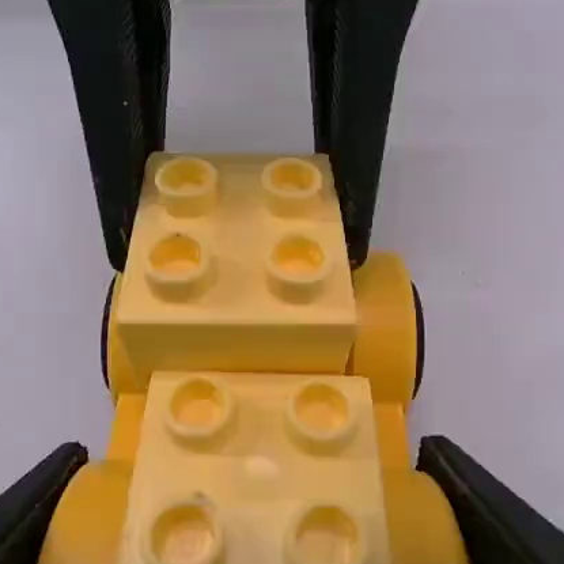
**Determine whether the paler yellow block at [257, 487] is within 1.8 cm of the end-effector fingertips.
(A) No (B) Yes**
(A)

